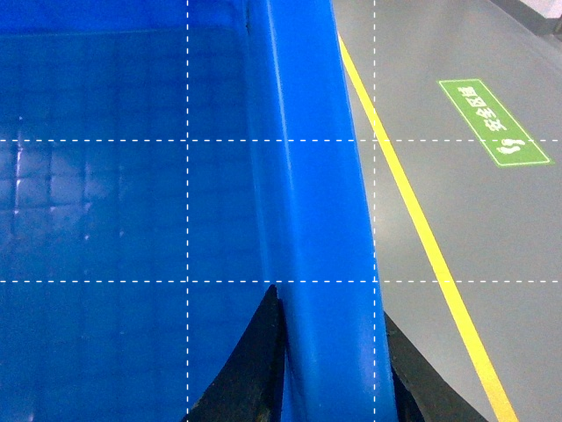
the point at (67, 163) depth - 8.9 inches
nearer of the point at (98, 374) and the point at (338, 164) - the point at (338, 164)
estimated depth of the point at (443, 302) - 47.1 inches
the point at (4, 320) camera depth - 8.0 inches
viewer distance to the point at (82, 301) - 8.2 inches
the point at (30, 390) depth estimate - 7.7 inches
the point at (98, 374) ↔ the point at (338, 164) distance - 7.9 inches
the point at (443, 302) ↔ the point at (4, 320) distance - 48.7 inches
